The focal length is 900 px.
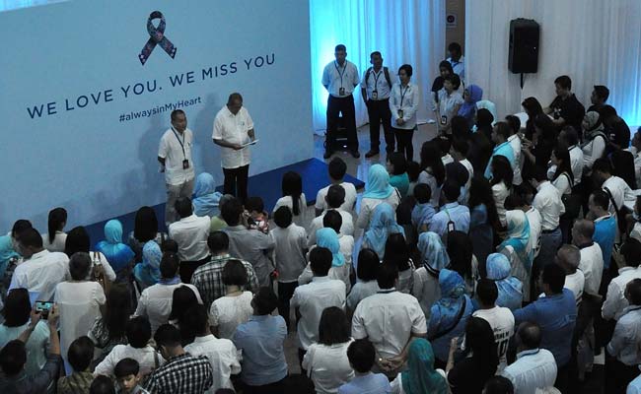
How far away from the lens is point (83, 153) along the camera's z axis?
9.87 metres

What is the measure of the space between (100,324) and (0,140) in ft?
13.3

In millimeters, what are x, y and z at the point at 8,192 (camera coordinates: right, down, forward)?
(-3234, -46, 9328)

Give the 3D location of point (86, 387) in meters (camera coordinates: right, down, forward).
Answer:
(-1.32, 1.08, 5.07)

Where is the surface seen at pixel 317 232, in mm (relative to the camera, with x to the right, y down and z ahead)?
(-26, 269, 6738)

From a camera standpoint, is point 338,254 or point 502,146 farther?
point 502,146

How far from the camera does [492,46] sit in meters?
12.1

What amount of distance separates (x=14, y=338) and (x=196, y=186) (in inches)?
121

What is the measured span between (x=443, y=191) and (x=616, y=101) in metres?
5.66

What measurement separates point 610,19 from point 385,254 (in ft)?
22.3

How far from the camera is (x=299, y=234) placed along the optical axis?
728 cm

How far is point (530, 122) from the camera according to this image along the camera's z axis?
32.5 feet

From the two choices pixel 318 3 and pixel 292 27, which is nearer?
pixel 292 27

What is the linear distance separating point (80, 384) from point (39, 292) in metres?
1.60

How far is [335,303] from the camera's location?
20.0ft

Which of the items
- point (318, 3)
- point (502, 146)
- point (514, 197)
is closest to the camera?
point (514, 197)

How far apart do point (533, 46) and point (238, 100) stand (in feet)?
13.9

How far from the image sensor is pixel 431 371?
500 cm

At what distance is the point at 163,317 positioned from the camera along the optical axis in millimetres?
6320

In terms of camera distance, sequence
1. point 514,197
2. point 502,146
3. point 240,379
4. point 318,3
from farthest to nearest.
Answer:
point 318,3 > point 502,146 > point 514,197 > point 240,379

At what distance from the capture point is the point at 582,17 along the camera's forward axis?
11664 mm

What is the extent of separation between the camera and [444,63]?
1161cm

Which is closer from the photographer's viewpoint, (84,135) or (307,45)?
(84,135)
